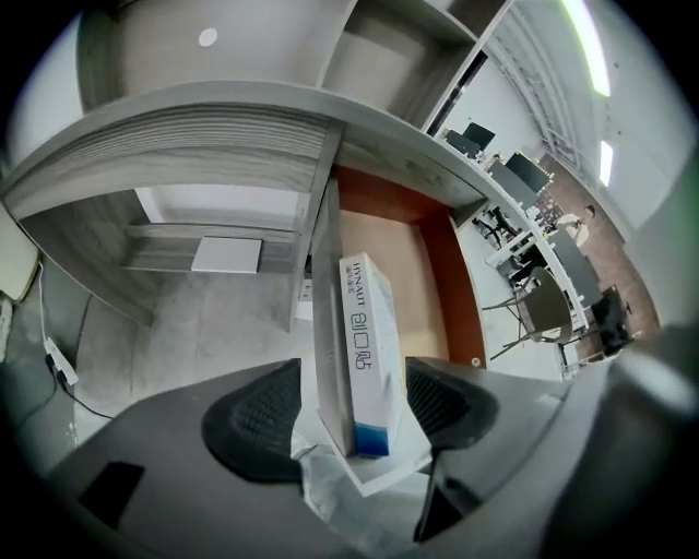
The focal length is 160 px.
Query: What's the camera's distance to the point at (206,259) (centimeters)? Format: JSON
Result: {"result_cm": 39.3}
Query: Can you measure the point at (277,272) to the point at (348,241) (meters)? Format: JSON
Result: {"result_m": 0.346}
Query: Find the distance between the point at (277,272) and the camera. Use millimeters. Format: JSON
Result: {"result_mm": 473}
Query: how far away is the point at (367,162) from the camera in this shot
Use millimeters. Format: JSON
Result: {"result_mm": 137}
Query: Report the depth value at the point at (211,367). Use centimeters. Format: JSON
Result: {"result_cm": 47.0}
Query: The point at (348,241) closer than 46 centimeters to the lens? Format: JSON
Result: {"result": true}
